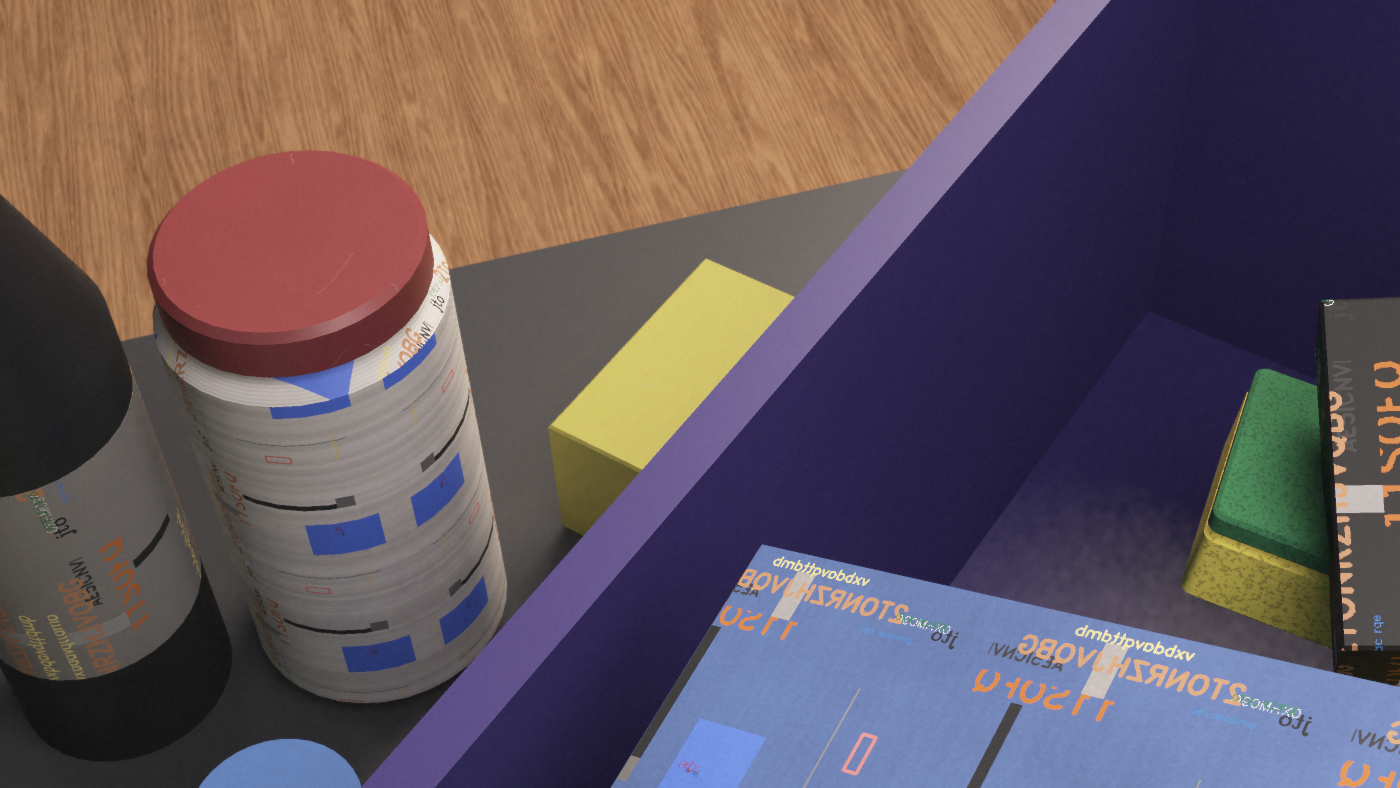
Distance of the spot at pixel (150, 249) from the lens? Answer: ~0.48 m
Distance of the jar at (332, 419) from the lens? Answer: ~0.48 m
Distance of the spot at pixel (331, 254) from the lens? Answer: ~0.48 m
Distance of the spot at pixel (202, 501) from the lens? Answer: ~0.62 m
